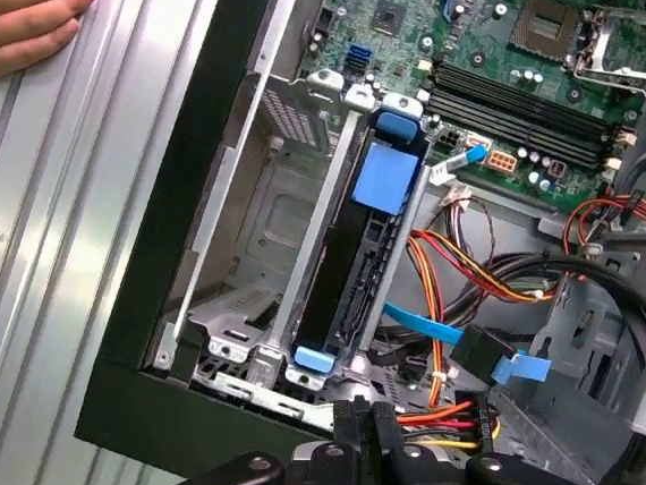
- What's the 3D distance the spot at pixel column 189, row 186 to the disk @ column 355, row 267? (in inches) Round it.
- approx 3 inches
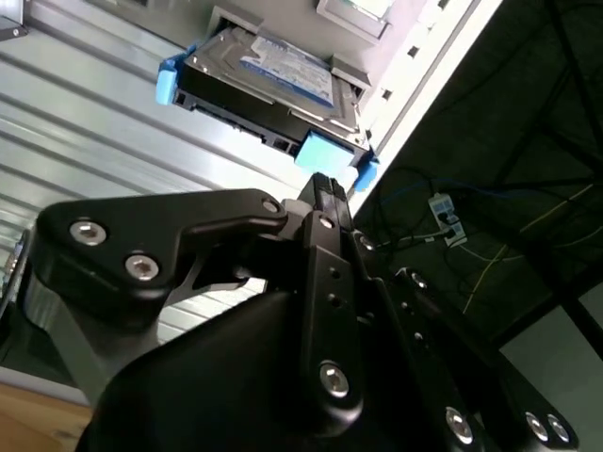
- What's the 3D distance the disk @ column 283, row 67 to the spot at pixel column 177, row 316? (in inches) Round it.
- approx 15 inches
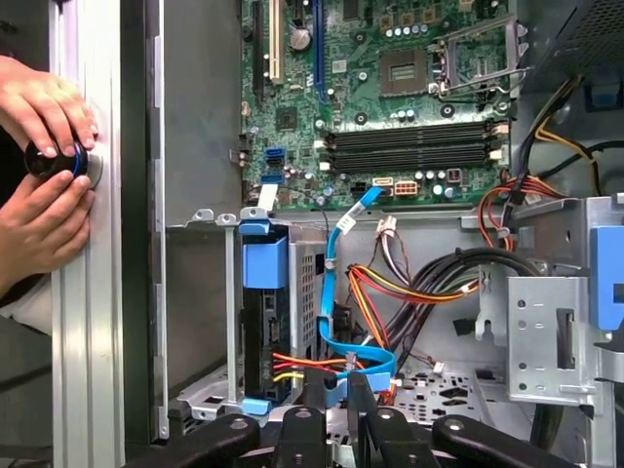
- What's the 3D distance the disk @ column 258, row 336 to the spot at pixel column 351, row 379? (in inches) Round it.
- approx 4 inches
